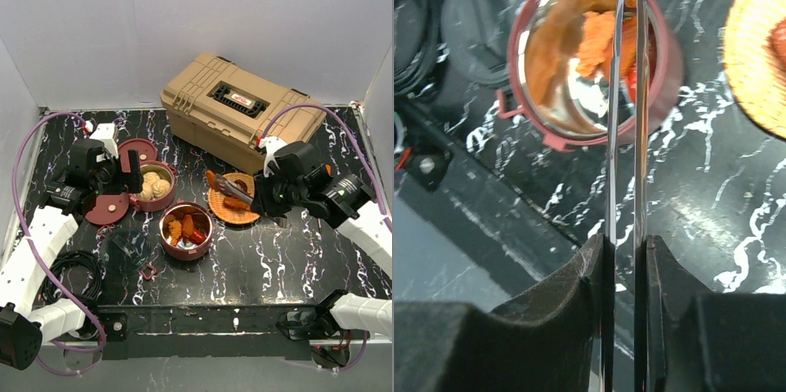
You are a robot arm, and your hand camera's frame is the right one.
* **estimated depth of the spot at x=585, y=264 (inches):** 4
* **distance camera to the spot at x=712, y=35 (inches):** 13
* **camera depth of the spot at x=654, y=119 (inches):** 13
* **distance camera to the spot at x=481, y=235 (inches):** 20
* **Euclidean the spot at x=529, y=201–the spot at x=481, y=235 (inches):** 4
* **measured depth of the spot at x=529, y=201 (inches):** 18
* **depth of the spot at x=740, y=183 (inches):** 13
